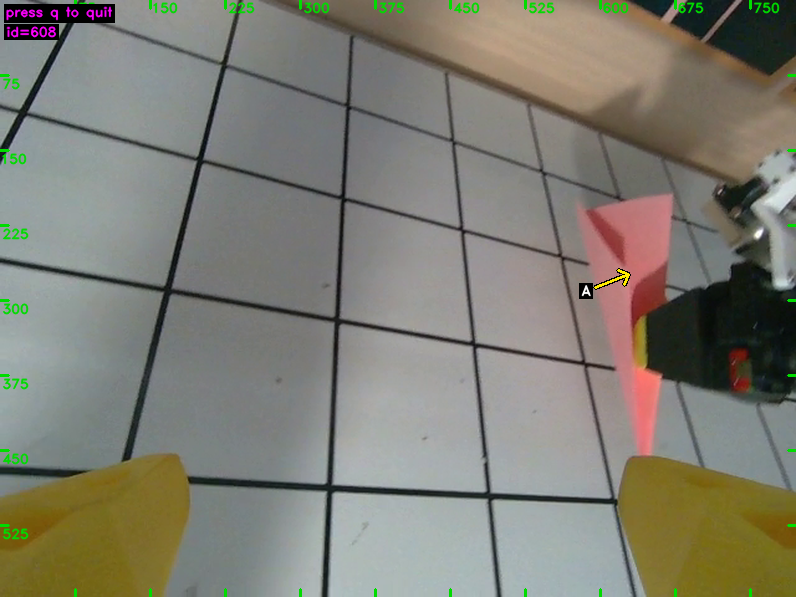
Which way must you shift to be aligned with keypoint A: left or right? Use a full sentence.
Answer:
Relative to the end effector, keypoint A falls on the right.
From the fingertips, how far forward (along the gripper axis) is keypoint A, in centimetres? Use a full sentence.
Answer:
To be level with keypoint A, the gripper must still advance 23.7 cm.
